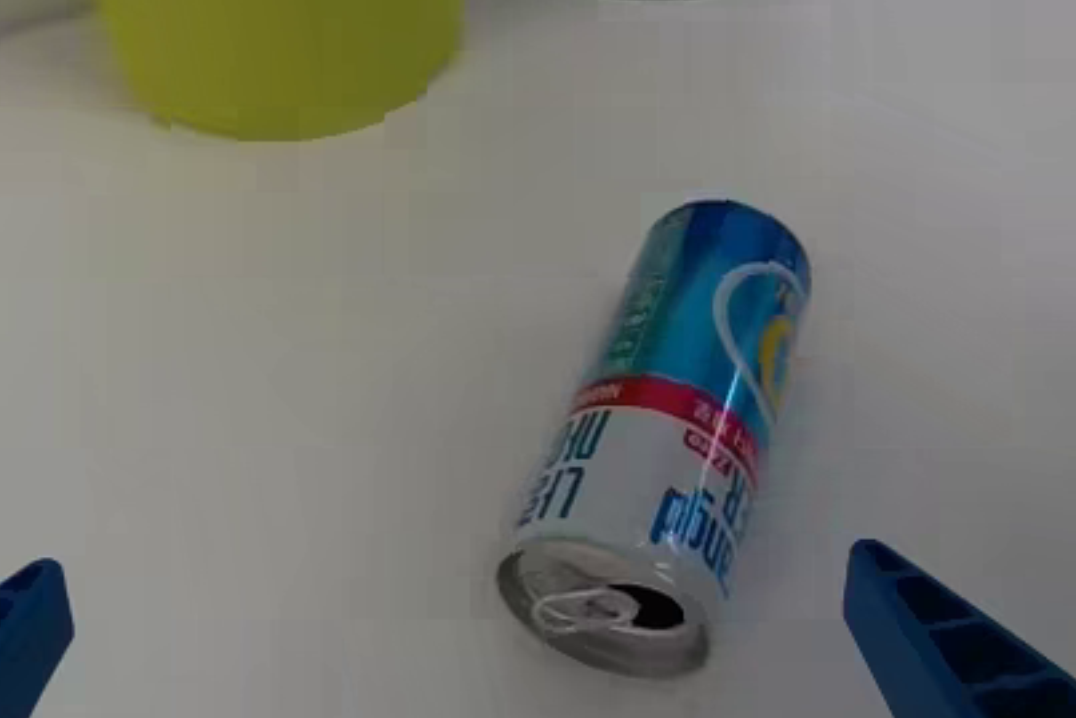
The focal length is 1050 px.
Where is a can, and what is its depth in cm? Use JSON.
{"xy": [642, 519], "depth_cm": 23.3}
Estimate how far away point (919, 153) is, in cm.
41.3
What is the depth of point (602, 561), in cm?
23.3
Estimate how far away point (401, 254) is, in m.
0.376
